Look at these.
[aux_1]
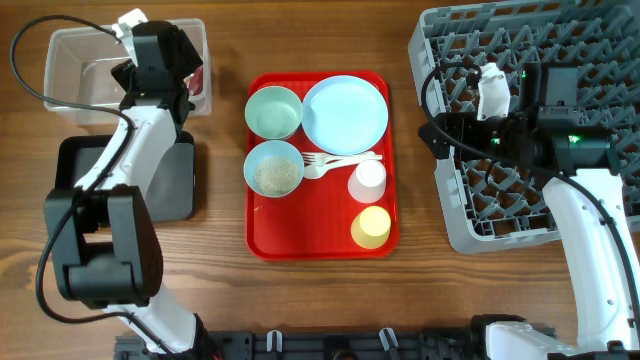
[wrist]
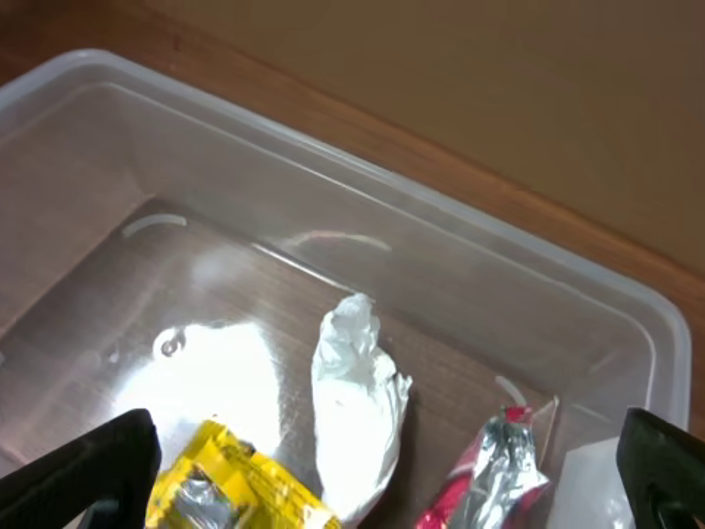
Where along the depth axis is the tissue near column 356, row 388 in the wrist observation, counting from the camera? 216 millimeters.
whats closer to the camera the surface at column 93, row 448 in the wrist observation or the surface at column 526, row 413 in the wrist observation The surface at column 93, row 448 in the wrist observation.
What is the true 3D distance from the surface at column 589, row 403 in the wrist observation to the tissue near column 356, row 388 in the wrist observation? 108 millimeters.
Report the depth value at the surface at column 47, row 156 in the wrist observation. 262 millimeters.
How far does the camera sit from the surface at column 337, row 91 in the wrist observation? 375 millimeters.
